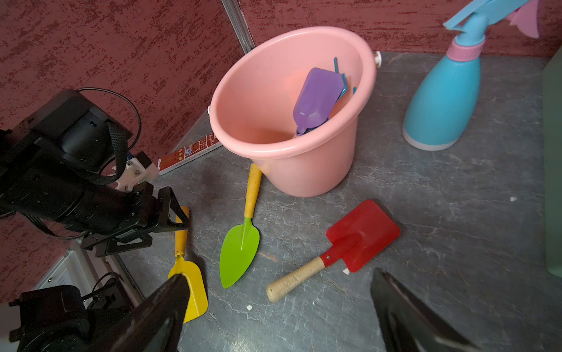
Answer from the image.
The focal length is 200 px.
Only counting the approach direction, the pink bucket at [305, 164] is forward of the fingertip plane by 16.5 centimetres.
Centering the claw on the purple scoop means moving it 6.8 centimetres right and 6.1 centimetres up.
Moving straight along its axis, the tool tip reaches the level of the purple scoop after 26.4 centimetres.
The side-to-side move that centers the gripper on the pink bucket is 3.4 centimetres right.
